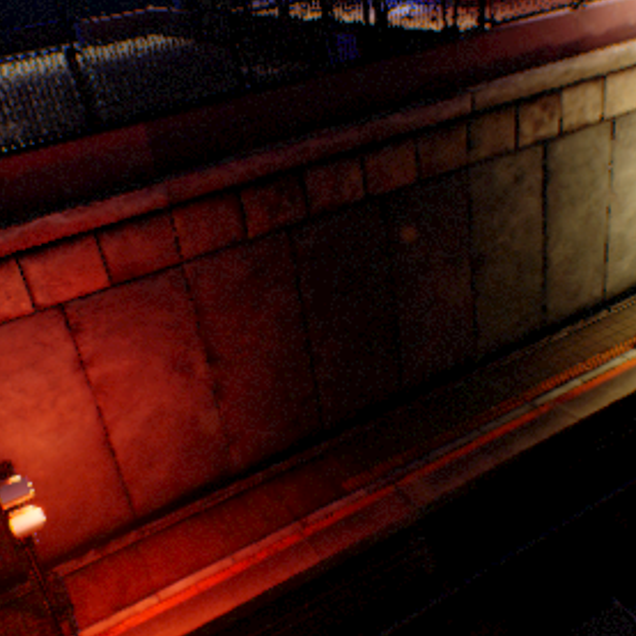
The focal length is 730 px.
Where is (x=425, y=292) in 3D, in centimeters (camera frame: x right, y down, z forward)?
(224, -52, 1517)

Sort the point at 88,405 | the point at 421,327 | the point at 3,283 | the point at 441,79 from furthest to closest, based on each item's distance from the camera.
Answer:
the point at 421,327 > the point at 441,79 > the point at 88,405 > the point at 3,283

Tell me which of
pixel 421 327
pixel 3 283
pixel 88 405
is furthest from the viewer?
pixel 421 327

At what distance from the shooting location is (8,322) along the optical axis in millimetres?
11228

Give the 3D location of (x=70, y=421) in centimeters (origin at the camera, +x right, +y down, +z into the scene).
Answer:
(-414, 173, 1234)

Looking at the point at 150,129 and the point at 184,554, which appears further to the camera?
the point at 184,554

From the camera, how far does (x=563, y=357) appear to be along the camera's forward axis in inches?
660

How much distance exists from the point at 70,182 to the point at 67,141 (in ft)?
1.99

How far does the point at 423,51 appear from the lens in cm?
1323

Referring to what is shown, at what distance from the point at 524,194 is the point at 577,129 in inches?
70.4

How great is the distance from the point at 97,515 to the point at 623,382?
1098 cm

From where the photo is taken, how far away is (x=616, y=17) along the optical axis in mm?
15156

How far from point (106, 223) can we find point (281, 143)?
324 cm

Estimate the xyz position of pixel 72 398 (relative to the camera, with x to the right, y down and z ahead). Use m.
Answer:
(-4.06, 1.34, 12.20)

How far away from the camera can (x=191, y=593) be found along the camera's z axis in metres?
12.3

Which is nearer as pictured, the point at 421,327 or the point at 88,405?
the point at 88,405

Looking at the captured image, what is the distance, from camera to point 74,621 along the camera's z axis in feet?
39.7

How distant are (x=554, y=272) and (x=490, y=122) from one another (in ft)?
14.1

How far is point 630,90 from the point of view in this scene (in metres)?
15.8

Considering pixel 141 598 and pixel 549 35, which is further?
pixel 549 35

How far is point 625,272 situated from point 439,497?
27.3 ft

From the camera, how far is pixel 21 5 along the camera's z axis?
38564mm

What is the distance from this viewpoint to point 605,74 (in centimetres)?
1531
